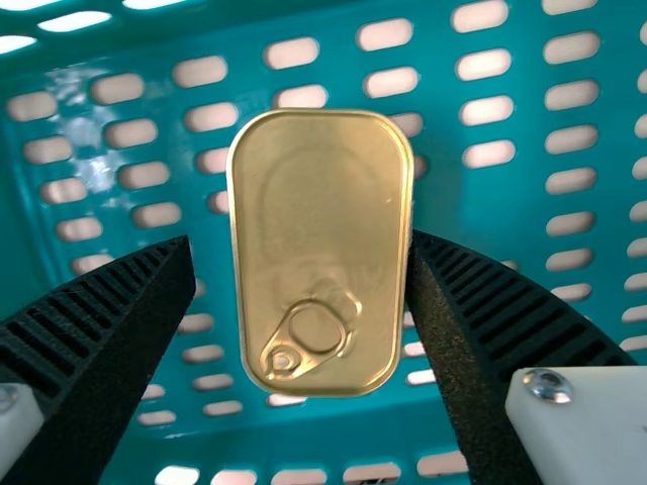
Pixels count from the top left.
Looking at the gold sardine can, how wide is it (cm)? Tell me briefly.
5.6 cm, roughly.
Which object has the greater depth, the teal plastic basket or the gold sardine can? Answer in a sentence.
The teal plastic basket sits farther back.
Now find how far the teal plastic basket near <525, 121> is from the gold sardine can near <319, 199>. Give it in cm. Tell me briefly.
About 10.3 cm apart.
